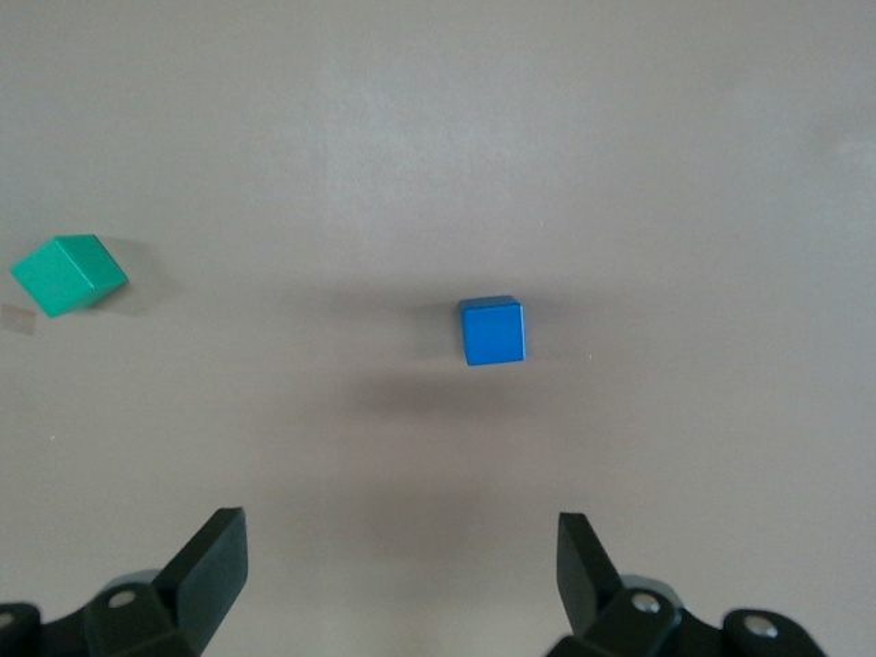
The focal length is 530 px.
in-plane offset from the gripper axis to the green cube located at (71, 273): Left by 11.1in, up by 3.0in.
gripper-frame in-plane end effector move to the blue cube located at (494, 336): Right by 2.3in, up by 0.9in.
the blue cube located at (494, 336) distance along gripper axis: 11.2in.
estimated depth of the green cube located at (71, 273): 16.6in.
